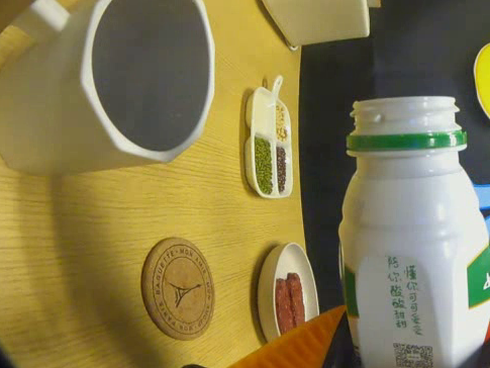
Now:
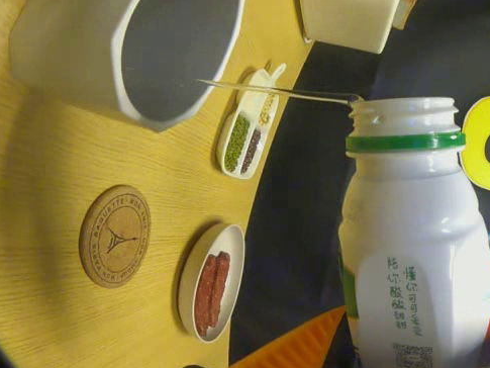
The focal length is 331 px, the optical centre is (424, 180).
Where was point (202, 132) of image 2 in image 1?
[226, 166]
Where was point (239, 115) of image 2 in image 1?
[256, 138]
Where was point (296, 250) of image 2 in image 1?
hidden
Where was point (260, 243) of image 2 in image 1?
[322, 253]
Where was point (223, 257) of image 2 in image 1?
[292, 277]
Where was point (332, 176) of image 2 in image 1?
hidden
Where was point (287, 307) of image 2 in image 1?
hidden
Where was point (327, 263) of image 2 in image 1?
hidden
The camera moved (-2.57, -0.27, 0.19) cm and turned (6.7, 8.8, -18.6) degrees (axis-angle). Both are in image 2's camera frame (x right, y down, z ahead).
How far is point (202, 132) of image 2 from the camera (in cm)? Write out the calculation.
Same point in image 1: (226, 166)
Lens distortion: too large to triangulate
Depth ≈ 32.0 cm
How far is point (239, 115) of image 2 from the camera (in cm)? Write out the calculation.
Same point in image 1: (256, 138)
Lens distortion: too large to triangulate
Depth ≈ 40.1 cm
